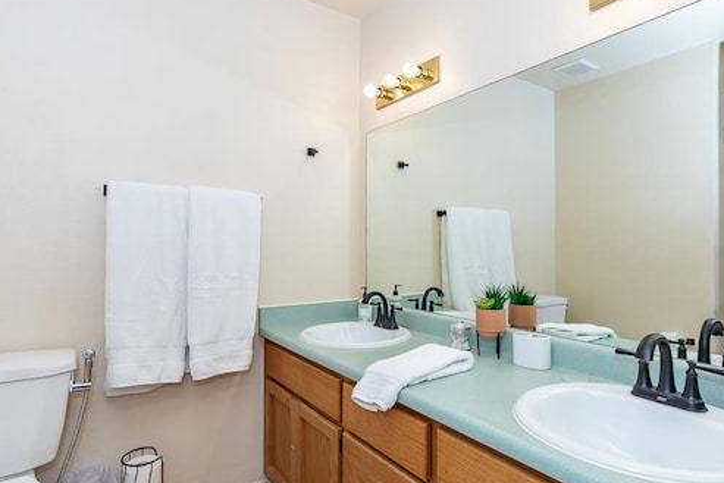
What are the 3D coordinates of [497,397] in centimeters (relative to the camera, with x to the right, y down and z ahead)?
(34, 39, 107)

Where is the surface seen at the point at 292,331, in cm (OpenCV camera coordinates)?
(-30, 40, 199)

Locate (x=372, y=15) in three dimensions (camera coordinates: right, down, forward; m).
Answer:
(0.06, -1.19, 2.33)

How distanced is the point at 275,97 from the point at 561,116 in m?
1.34

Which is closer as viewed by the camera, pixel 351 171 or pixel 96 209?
pixel 96 209

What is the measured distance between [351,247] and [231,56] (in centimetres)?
109

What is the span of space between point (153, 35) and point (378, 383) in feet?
5.56

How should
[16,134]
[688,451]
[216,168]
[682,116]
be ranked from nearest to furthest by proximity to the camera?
1. [688,451]
2. [682,116]
3. [16,134]
4. [216,168]

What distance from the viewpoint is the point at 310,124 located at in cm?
227

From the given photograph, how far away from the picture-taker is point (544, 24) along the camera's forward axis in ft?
4.77

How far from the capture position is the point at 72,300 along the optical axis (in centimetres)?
174

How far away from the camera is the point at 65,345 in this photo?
1.73 m

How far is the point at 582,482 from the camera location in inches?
28.3

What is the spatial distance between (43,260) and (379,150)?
1505mm

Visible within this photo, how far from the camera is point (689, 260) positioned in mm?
1110

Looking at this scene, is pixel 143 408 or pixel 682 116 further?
pixel 143 408

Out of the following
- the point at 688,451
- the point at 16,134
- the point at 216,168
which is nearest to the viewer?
the point at 688,451

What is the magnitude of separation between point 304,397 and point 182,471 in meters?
0.73

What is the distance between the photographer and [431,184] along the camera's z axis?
2.01 meters

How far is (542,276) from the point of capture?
1490 mm

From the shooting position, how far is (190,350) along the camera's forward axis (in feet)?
5.96

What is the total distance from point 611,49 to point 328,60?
4.75 feet

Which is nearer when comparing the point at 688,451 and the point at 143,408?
the point at 688,451
